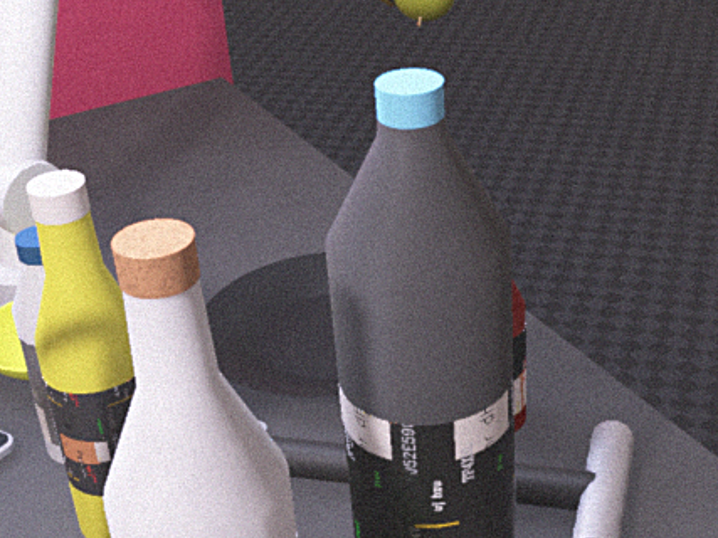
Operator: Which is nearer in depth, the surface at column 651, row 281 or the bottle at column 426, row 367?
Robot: the bottle at column 426, row 367
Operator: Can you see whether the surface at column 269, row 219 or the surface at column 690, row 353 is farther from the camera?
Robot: the surface at column 690, row 353
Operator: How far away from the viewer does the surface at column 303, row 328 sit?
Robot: 952 mm
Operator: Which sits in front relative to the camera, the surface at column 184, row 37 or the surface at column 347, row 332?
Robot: the surface at column 347, row 332
